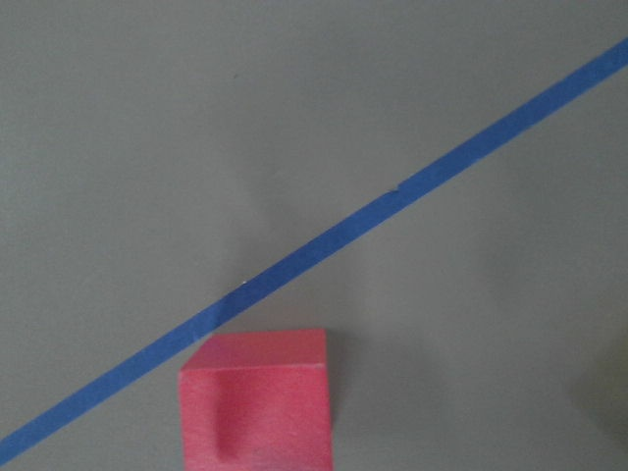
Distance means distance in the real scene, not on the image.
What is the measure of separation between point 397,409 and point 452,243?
78 mm

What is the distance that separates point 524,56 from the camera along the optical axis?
0.194 metres

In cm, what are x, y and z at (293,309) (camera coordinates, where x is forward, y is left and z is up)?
(20.1, 0.9, -3.2)

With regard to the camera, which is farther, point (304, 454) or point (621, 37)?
point (621, 37)

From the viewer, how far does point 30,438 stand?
0.677ft

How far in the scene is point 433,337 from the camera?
0.660 ft

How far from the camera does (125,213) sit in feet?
0.656

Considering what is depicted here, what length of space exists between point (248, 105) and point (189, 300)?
89mm

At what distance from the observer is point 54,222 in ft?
0.658

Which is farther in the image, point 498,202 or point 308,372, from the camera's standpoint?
point 498,202

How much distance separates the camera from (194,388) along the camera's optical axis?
15.4 cm

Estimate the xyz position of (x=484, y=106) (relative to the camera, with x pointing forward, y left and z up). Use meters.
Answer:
(0.196, -0.073, 0.056)

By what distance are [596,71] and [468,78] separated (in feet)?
0.179

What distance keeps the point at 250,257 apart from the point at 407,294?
7.1 cm

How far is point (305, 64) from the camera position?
0.196 m

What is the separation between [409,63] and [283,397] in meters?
0.145

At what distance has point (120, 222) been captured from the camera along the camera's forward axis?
200 millimetres

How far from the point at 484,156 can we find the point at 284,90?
91 millimetres

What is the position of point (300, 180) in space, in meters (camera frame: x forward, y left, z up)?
(0.198, 0.006, 0.025)

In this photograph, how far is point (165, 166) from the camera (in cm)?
19.9

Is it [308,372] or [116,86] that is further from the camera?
[116,86]
